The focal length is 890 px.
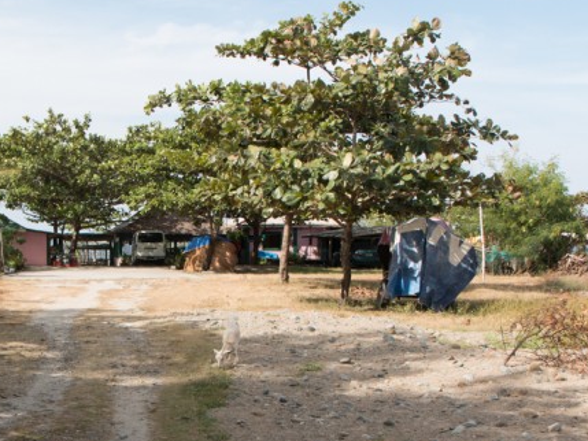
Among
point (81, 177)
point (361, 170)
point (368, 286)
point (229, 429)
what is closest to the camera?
point (229, 429)

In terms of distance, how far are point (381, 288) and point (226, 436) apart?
1376cm

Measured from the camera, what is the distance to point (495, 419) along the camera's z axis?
8.74 metres

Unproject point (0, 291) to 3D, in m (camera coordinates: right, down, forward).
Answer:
(-7.53, 1.77, 22.20)

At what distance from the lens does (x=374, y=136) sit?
1851 cm

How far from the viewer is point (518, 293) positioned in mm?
23966

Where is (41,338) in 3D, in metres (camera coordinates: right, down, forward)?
(-4.21, 1.97, 14.50)

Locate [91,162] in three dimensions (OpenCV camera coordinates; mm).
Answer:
(-9344, -2753, 40945)

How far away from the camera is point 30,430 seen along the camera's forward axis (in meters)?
8.23

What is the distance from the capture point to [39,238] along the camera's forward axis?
4374 centimetres

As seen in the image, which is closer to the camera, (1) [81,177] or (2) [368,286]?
(2) [368,286]

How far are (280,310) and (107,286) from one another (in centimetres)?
832

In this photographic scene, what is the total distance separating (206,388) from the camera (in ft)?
33.6

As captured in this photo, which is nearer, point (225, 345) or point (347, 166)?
point (225, 345)

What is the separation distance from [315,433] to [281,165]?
10.3 m

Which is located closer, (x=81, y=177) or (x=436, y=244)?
(x=436, y=244)

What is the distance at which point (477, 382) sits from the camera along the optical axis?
1065 cm

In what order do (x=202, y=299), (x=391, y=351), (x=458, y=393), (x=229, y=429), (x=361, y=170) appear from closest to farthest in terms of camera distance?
(x=229, y=429) → (x=458, y=393) → (x=391, y=351) → (x=361, y=170) → (x=202, y=299)

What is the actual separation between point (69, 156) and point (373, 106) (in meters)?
24.9

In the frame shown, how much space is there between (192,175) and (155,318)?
869 inches

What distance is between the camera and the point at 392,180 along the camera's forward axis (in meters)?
17.5

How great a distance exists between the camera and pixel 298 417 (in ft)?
29.4

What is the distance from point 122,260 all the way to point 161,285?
20296 mm
